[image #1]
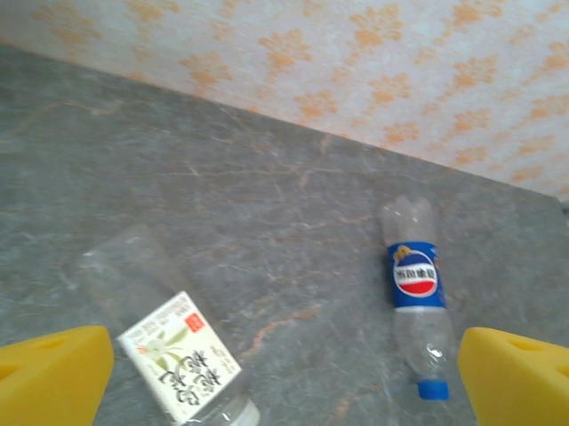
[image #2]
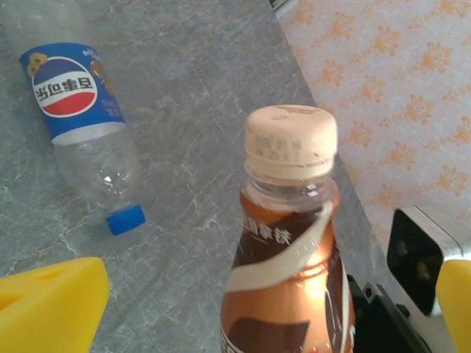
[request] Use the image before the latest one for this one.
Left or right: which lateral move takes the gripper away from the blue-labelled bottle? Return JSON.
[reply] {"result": "left"}
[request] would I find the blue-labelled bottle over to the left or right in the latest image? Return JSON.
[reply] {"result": "left"}
